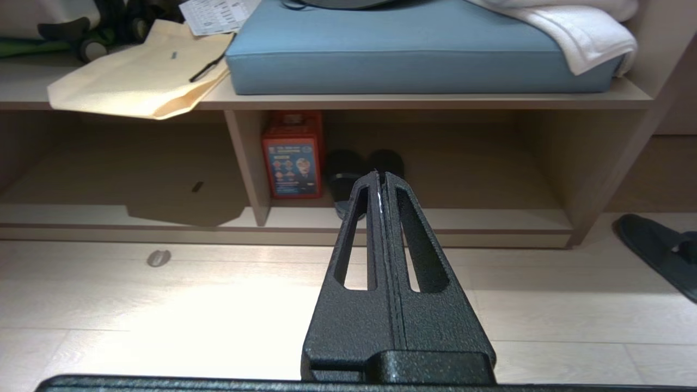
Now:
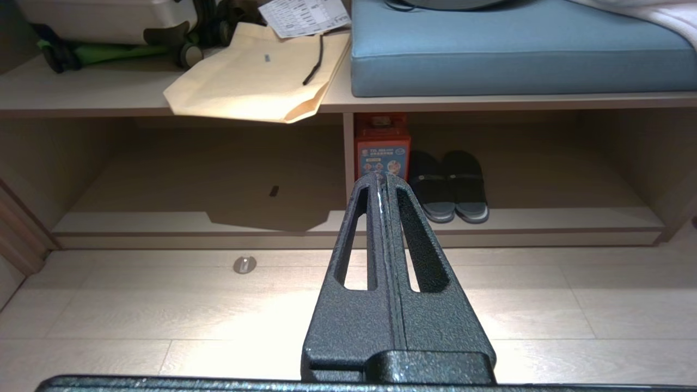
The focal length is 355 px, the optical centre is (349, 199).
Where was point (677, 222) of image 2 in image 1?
[585, 226]
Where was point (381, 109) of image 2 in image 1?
[262, 107]
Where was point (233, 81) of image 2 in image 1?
[124, 77]
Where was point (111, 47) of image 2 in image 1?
[18, 41]
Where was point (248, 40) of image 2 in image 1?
[162, 37]
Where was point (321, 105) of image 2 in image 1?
[200, 102]
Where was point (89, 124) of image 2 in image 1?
[20, 118]
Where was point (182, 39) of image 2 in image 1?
[81, 35]
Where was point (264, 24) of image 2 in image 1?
[182, 21]
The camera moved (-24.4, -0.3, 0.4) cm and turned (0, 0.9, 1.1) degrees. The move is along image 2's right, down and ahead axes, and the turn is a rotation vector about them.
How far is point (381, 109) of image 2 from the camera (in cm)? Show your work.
In image 1: (262, 107)
Lens distortion: small
With the camera's turn undone = (262, 107) rotated by (0, -0.9, -1.1) degrees = (254, 108)
Disparity in x = 254 - 381 = -127 px
Pixels from centre = 254 - 349 = -95 px
Depth = (focal length * move right - pixels from centre * move ahead) / disparity = (355 * (-24.4) - (-95) * 0.4) / (-127) = (-8662 - (-38)) / (-127) = -8624 / (-127) = 67.9 cm
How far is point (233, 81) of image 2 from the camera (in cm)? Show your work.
In image 1: (124, 77)
Lens distortion: small
With the camera's turn undone = (124, 77) rotated by (0, -0.9, -1.1) degrees = (114, 80)
Disparity in x = 114 - 233 = -119 px
Pixels from centre = 114 - 349 = -235 px
Depth = (focal length * move right - pixels from centre * move ahead) / disparity = (355 * (-24.4) - (-235) * 0.4) / (-119) = (-8662 - (-94)) / (-119) = -8568 / (-119) = 72.0 cm
